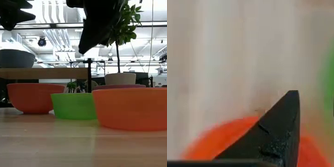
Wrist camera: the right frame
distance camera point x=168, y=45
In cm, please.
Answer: 25.7 centimetres.
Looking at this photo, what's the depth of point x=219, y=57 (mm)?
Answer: 244 millimetres.
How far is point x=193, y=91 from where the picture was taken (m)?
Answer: 0.249 metres.
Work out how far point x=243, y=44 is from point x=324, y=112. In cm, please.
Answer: 9.1 centimetres.
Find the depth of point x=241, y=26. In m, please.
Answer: 0.239 metres.
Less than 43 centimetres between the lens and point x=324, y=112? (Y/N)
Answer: Y.
